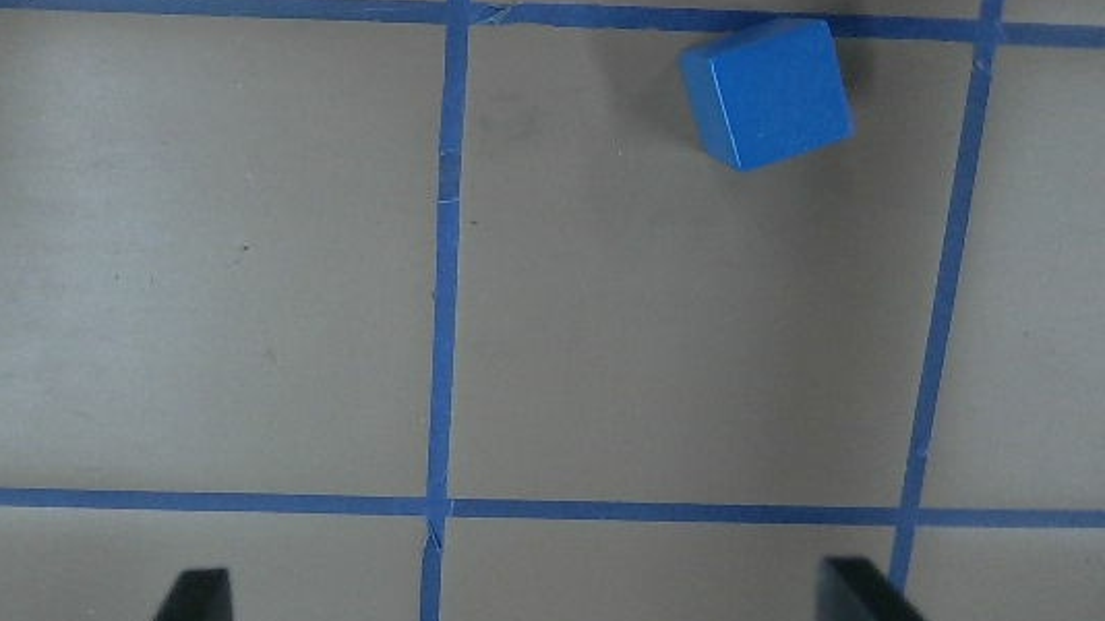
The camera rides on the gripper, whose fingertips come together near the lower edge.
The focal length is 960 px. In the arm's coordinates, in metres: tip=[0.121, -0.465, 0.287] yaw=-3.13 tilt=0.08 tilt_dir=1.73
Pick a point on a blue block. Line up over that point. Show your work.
Blue block: pixel (766, 94)
Spot straight below the gripper: (467, 256)
Offset right in the picture ≈ 0.119 m
Offset up in the picture ≈ 0.075 m
Picture right, in the arm's axes = (cos(yaw), sin(yaw)) = (cos(-3.13), sin(-3.13)) = (-1.000, -0.012)
Picture up, in the arm's axes = (-sin(yaw), cos(yaw)) = (0.012, -1.000)
Move = offset right × picture right + offset up × picture up = 0.119 × (-1.000, -0.012) + 0.075 × (0.012, -1.000) = (-0.118, -0.076) m
New position = tip + move = (0.121, -0.465) + (-0.118, -0.076) = (0.003, -0.541) m
Length of the move = √((-0.118)² + (-0.076)²) = 0.140 m
Already lined up (within 0.02 m)? 0.140 ≥ 0.02, so no
